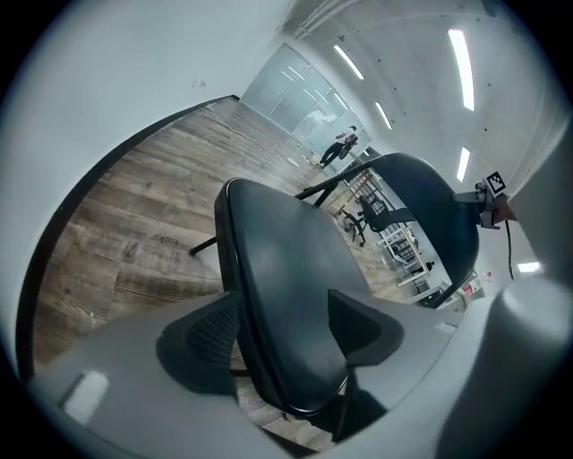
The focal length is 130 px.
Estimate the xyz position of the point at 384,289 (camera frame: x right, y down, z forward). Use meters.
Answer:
(1.513, 0.958, 1.680)

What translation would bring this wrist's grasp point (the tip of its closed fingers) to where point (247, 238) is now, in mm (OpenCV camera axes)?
(-57, -38, 63)

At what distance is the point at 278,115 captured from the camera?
3630 mm

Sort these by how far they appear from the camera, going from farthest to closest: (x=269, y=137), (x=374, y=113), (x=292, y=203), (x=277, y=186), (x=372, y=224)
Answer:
(x=374, y=113)
(x=269, y=137)
(x=372, y=224)
(x=277, y=186)
(x=292, y=203)

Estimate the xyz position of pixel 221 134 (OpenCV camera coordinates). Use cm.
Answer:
(-64.2, -93.5, 114.2)

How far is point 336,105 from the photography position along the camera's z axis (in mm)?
3518

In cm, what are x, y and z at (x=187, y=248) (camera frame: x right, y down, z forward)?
(-37.2, 8.6, 44.8)

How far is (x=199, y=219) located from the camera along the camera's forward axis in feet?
1.802

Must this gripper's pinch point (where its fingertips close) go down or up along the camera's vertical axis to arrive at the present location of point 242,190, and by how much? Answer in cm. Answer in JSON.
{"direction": "up", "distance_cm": 11.5}

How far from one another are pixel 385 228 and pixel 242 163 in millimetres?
1973

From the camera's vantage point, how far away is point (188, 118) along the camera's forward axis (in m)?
0.920

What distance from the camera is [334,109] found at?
3.647 meters

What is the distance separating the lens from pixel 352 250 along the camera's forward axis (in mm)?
1602

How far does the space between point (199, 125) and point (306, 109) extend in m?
4.171

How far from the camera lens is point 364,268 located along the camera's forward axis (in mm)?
1568

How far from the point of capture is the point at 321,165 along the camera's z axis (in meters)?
3.471

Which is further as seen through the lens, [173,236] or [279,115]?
[279,115]

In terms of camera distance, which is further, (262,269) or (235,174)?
(235,174)

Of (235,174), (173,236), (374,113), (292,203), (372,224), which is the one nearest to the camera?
(292,203)

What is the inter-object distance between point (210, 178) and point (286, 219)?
702 mm

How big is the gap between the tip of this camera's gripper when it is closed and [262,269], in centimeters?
6.1

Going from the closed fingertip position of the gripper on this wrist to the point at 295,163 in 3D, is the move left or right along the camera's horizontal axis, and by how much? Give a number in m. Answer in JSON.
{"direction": "right", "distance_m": 0.171}

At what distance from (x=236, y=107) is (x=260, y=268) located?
11.863ft

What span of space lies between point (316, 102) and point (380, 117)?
8.656 ft

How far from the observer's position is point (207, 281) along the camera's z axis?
0.434 m

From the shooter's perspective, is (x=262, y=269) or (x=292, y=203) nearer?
(x=262, y=269)

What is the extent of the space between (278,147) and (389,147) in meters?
4.654
